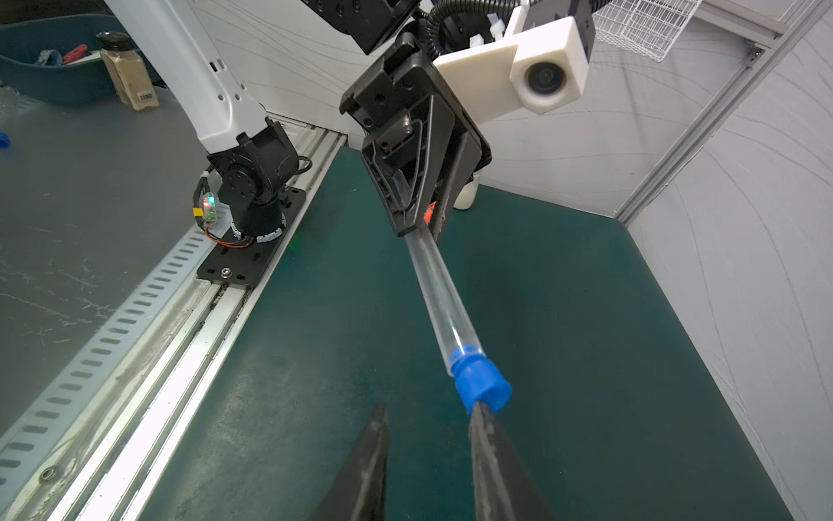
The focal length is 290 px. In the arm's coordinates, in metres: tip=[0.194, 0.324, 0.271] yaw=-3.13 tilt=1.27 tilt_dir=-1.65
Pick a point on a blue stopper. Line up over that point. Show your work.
Blue stopper: at (480, 383)
Going straight down, the gripper lands at: (345, 518)
Offset right in the image ≈ 0.014 m
Offset up in the image ≈ 0.008 m
Image right, in the arm's axes = (cos(yaw), sin(yaw)) = (cos(-3.13), sin(-3.13)) = (-1.000, -0.012)
Image up, in the arm's axes = (-sin(yaw), cos(yaw)) = (0.012, -1.000)
Move = offset right * image right + offset up * image up = 0.014 * (-1.000, -0.012) + 0.008 * (0.012, -1.000) = (-0.014, -0.008) m
New position = tip + move = (0.194, 0.324) + (-0.014, -0.008) = (0.180, 0.316) m
Length of the move = sqrt((-0.014)^2 + (-0.008)^2) = 0.016 m
Already lined up (within 0.02 m)? 0.016 < 0.02, so yes
